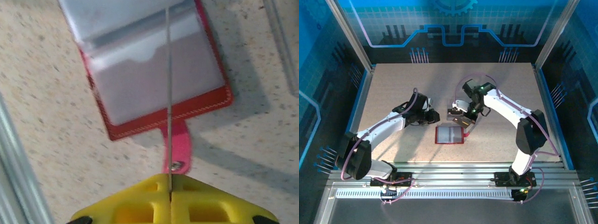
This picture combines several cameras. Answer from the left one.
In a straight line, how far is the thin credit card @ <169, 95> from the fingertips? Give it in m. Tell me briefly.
Close to 0.105 meters.
